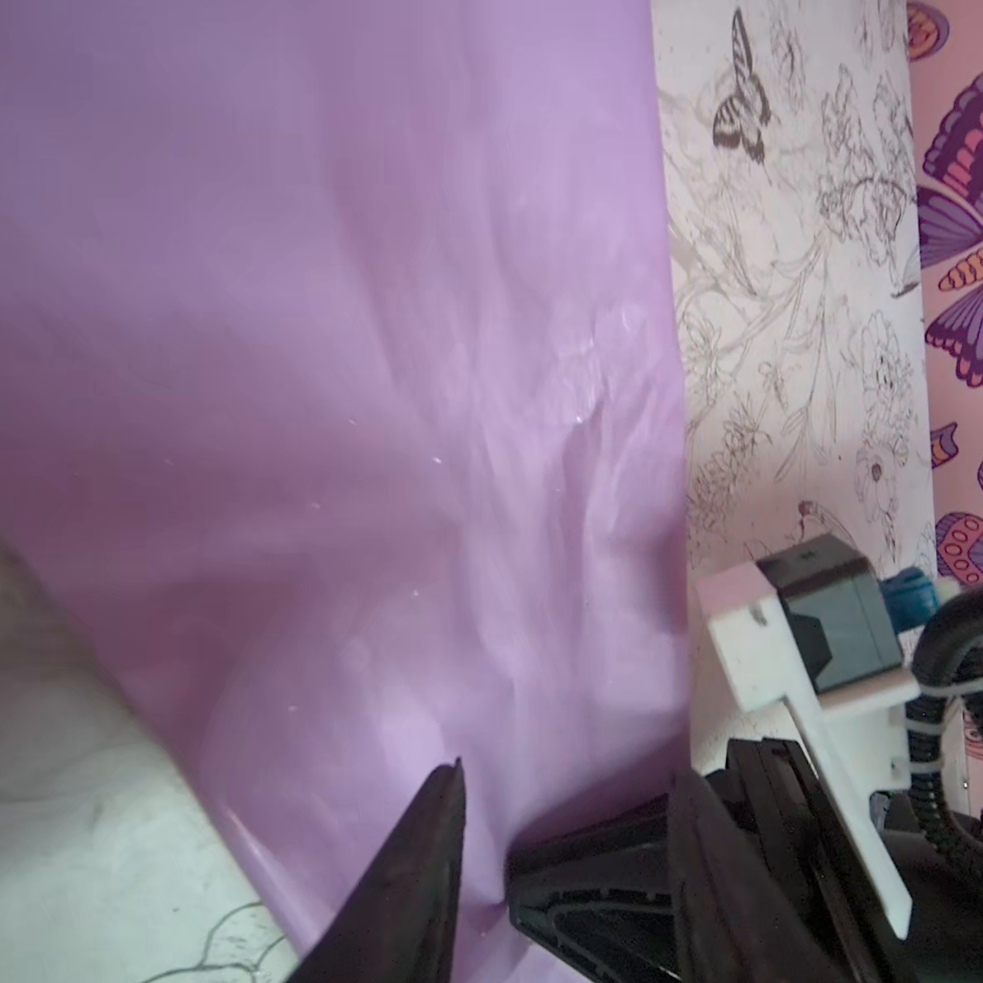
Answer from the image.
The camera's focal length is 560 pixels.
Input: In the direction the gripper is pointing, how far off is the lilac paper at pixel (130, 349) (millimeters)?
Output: Still 59mm.
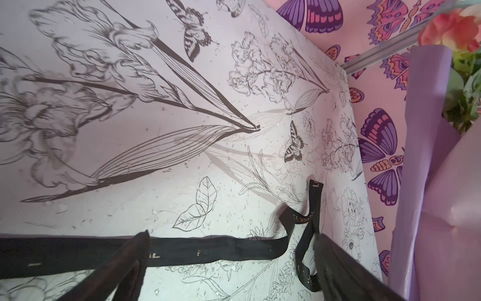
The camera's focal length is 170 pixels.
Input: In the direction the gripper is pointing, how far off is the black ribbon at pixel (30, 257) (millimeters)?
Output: Still 17mm.
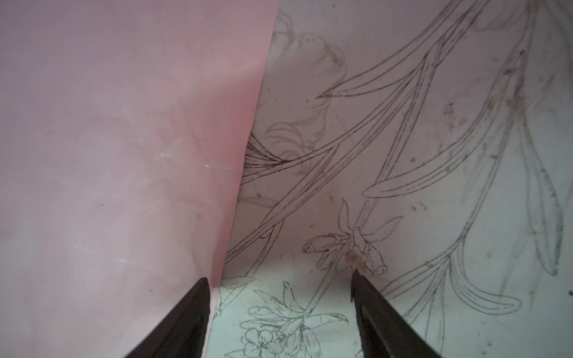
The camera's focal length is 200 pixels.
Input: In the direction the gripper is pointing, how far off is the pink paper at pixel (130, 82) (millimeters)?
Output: Still 32mm.
